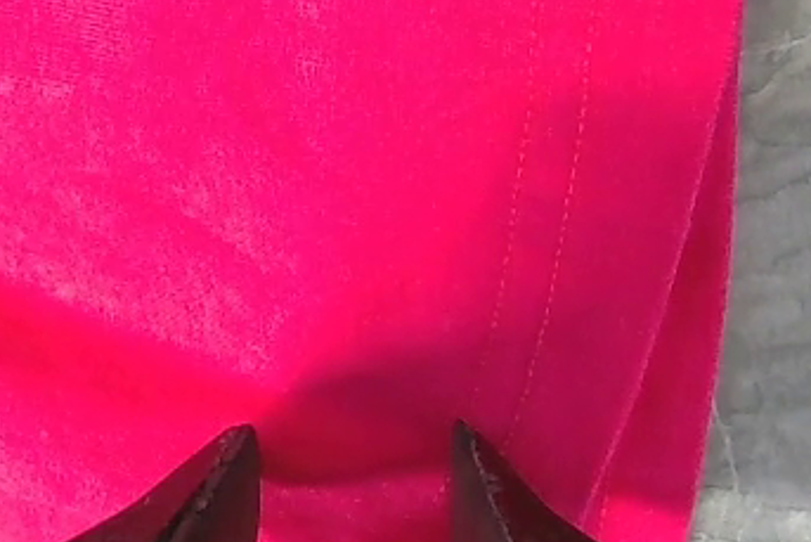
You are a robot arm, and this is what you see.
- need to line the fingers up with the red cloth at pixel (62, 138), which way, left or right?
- Left, judging by the image.
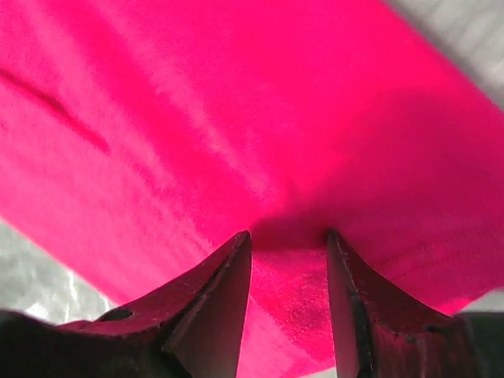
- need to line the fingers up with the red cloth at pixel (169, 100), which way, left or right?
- Left, judging by the image.
